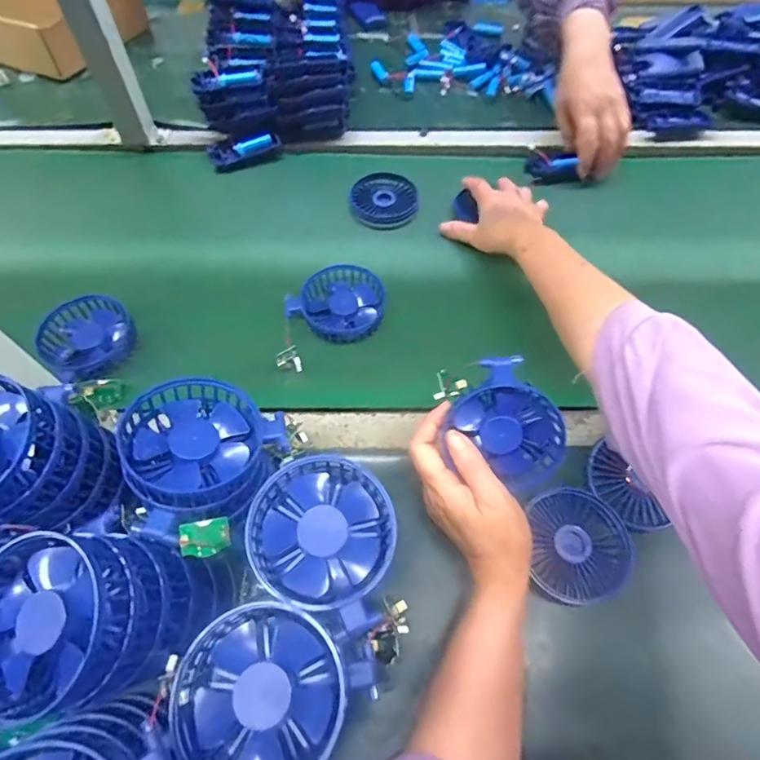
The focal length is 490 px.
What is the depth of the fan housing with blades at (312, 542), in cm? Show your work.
Edges: (320, 454), (320, 611)
Actual span ≈ 10.1 cm
Span in the image = 611 - 454 = 157 px
Distance = focal length · actual span / span in the image = 490 · 10.1 / 157 = 31.5 cm
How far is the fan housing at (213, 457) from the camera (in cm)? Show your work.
Edges: (116, 446), (290, 446)
Actual span ≈ 12.1 cm
Span in the image = 290 - 116 = 174 px
Distance = focal length · actual span / span in the image = 490 · 12.1 / 174 = 34.1 cm
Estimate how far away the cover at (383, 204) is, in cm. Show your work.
Edges: (348, 200), (418, 200)
Actual span ≈ 9.0 cm
Span in the image = 418 - 348 = 70 px
Distance = focal length · actual span / span in the image = 490 · 9.0 / 70 = 63.0 cm
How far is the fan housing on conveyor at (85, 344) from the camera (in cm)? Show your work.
Edges: (35, 338), (136, 338)
Actual span ≈ 10.3 cm
Span in the image = 136 - 35 = 101 px
Distance = focal length · actual span / span in the image = 490 · 10.3 / 101 = 50.0 cm
